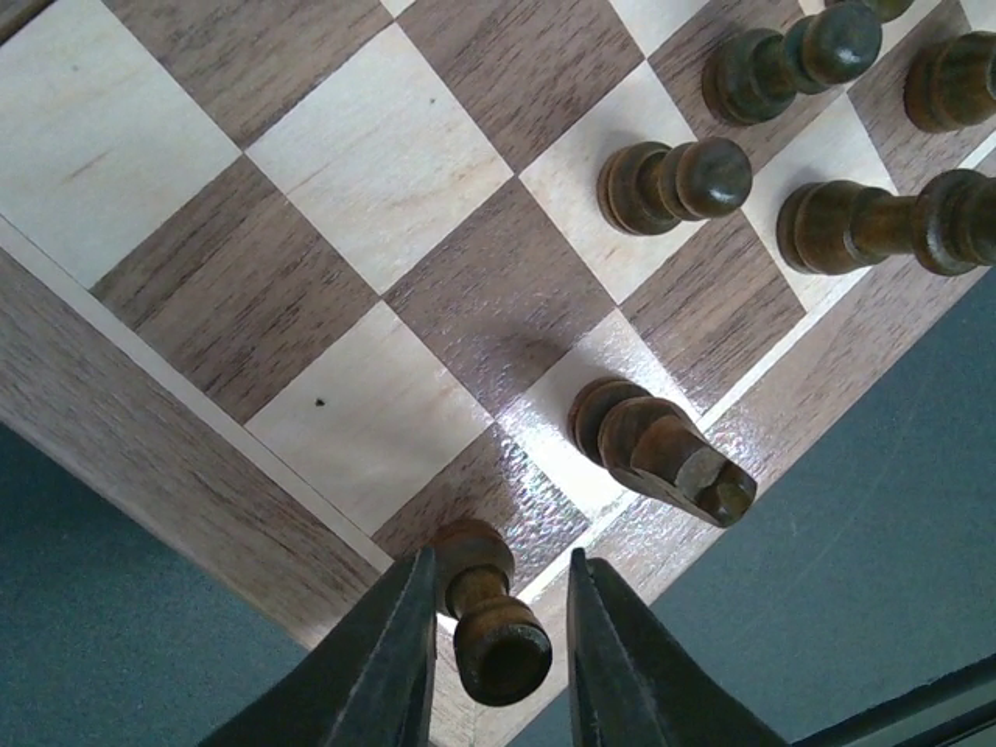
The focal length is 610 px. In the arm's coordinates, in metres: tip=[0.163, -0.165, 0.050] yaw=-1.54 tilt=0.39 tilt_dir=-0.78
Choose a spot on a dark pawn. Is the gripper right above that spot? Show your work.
Dark pawn: pixel (655, 185)
Spot straight below the gripper: (503, 588)
Offset right in the picture ~ 0.026 m
Offset up in the picture ~ 0.062 m
Picture right, in the arm's axes = (cos(yaw), sin(yaw)) = (cos(-1.54), sin(-1.54)) = (0.031, -1.000)
Picture up, in the arm's axes = (-sin(yaw), cos(yaw)) = (1.000, 0.031)
Move = offset right * picture right + offset up * picture up = 0.026 * (0.031, -1.000) + 0.062 * (1.000, 0.031) = (0.063, -0.024) m
Target = tip + move = (0.163, -0.165) + (0.063, -0.024) = (0.226, -0.189) m
Length of the move = sqrt(0.063**2 + (-0.024)**2) = 0.067 m
Lined up (within 0.02 m)? 0.067 >= 0.02, so no
